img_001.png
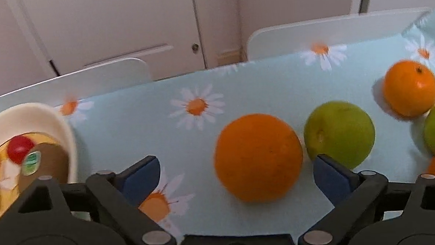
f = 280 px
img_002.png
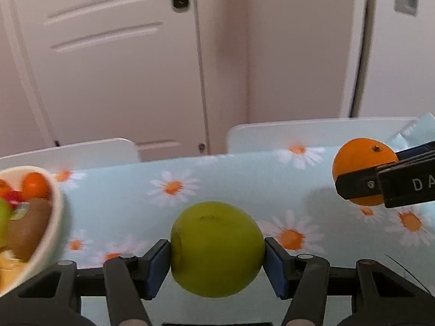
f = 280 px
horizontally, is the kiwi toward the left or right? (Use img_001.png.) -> left
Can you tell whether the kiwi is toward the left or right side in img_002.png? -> left
